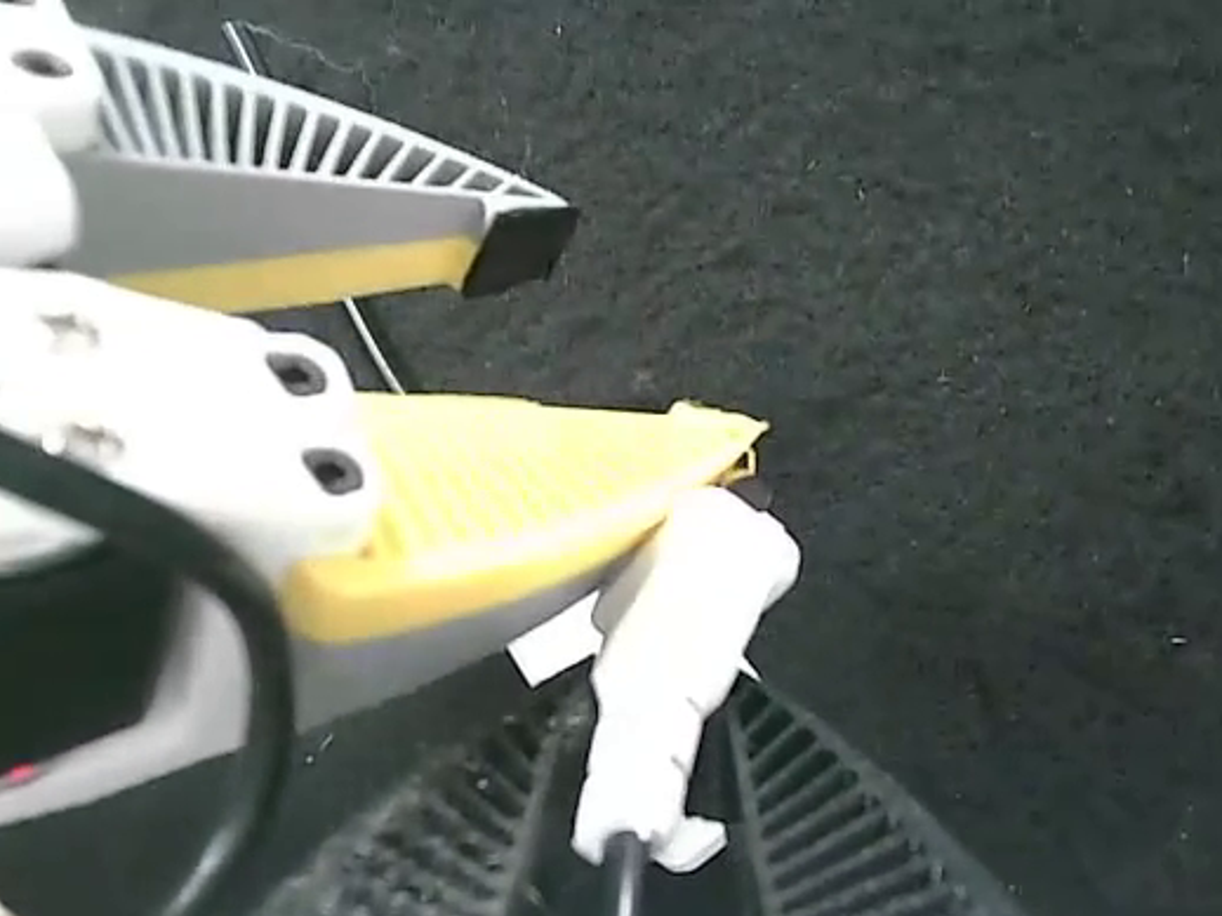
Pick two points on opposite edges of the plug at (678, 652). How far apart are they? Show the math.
Real size ≈ 3.8 cm
Opposite edges: (626, 829), (727, 491)
Apparent size = √((727 − 626)² + (829 − 491)²) = 353 px
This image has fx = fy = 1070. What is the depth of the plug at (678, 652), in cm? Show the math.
Depth = focal length × real size ÷ apparent size = 1070 × 3.8 ÷ 353 = 11.5 cm
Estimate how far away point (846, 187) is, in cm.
21.1
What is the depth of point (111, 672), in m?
0.085
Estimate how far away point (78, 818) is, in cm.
18.9
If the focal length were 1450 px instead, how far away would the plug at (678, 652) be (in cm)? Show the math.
Depth = focal length × real size ÷ apparent size = 1450 × 3.8 ÷ 353 = 15.6 cm
